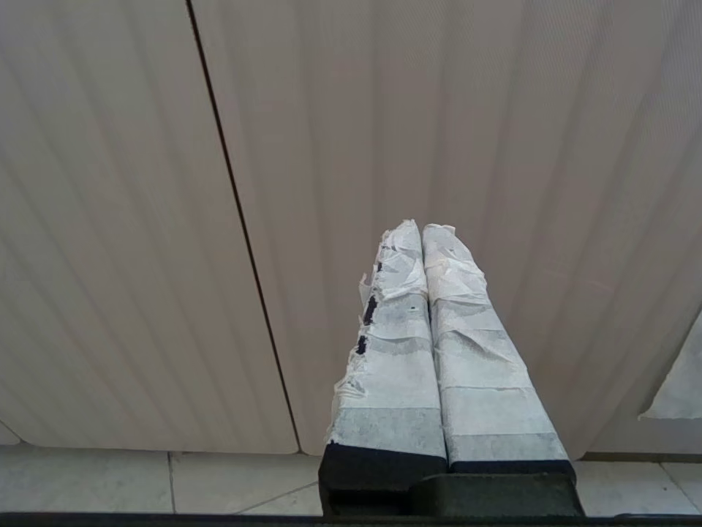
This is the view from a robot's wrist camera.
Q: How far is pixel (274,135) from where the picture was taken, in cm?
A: 33.9 centimetres.
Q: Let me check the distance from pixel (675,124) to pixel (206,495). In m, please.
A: 0.729 metres.
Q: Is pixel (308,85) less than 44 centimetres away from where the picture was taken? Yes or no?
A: Yes.
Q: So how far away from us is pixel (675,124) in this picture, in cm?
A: 30.9 centimetres.
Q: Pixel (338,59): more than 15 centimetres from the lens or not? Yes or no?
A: Yes.
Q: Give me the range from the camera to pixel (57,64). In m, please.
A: 0.318 metres.
